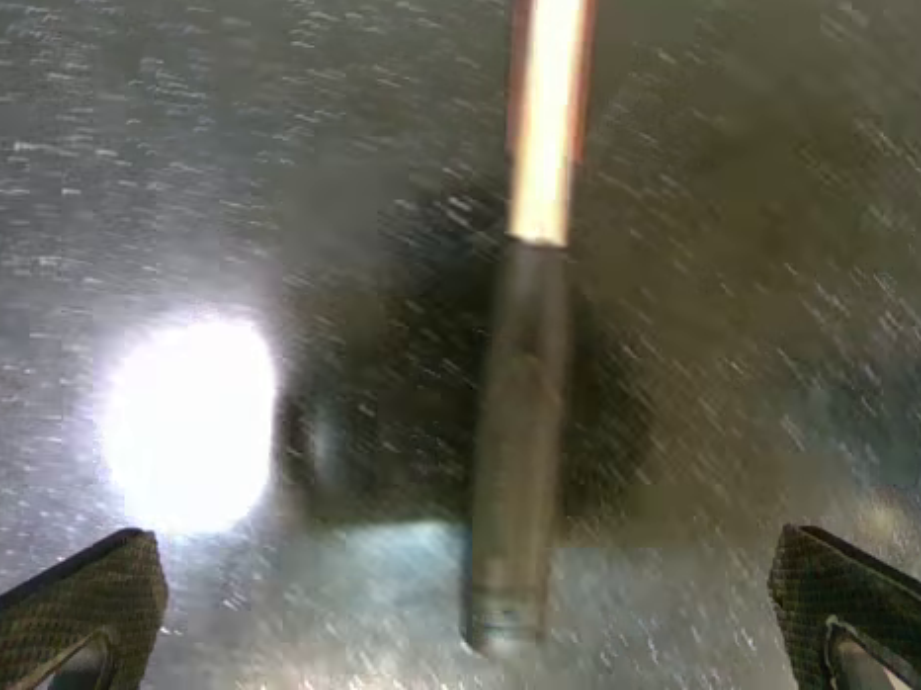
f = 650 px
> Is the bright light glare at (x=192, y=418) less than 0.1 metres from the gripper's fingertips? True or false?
true
